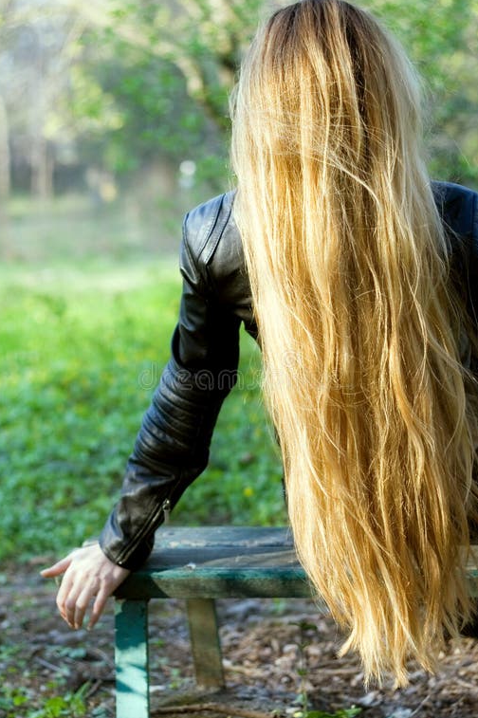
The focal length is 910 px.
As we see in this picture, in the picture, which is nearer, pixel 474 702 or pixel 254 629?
pixel 474 702

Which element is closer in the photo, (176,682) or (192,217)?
(192,217)

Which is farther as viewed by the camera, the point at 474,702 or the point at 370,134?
the point at 474,702

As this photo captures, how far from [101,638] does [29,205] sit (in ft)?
72.3

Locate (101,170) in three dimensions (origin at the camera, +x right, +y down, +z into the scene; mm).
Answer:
(-4091, -5595, 26975)

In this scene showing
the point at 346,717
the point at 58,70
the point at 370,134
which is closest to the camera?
the point at 370,134

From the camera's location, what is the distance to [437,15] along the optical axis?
20.5ft

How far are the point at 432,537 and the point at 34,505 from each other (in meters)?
3.42

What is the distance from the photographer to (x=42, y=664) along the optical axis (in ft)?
10.0

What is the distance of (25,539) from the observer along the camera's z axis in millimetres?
4462

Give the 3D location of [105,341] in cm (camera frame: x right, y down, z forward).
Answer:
(-123, -16, 841)

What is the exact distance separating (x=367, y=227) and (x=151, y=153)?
23352 millimetres

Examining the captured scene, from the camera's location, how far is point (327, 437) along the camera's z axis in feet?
5.95

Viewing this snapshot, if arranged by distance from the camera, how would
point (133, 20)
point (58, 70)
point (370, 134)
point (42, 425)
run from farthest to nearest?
1. point (58, 70)
2. point (133, 20)
3. point (42, 425)
4. point (370, 134)

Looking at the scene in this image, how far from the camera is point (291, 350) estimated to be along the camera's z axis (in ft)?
5.88

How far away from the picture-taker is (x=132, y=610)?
225 cm

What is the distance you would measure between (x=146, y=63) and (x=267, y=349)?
20.2 ft

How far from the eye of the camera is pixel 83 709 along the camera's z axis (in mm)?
2599

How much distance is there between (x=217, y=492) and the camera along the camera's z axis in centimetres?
486

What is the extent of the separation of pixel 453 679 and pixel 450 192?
1523mm

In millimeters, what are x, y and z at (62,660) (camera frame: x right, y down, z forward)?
(-604, 1031, 3090)

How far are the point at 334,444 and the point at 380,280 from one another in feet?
1.12

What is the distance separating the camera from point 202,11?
6894 mm
